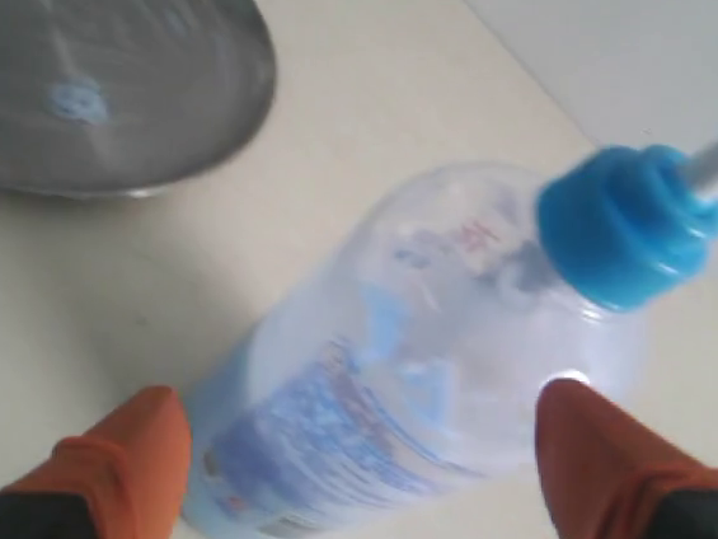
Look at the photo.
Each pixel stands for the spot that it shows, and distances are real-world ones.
The spot at (183, 440) and the spot at (685, 351) sit about forty-nine centimetres from each other.
From where the picture was taken, the spot at (685, 351) is about fifty-one centimetres away.
The spot at (83, 403) and the spot at (295, 532) sit about eleven centimetres from each other.
From the viewpoint of this photo, the spot at (263, 107) is thirty-eight centimetres away.
Between the spot at (83, 403) and the spot at (83, 103), the one closer to the camera is the spot at (83, 403).
Comparing how far the spot at (4, 375) and the spot at (183, 440) are from the camera, the farther is the spot at (4, 375).
The picture puts the spot at (295, 532) at a depth of twenty-two centimetres.
Between the spot at (83, 103) and the spot at (4, 375), the distance is fifteen centimetres.
